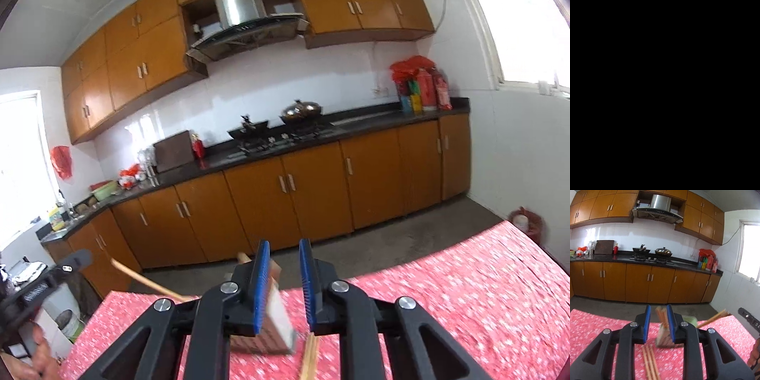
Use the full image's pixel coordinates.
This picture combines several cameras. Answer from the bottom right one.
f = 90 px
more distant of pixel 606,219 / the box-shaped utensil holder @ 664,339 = pixel 606,219
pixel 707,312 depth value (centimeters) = 165.7
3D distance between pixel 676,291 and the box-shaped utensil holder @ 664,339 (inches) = 51.1
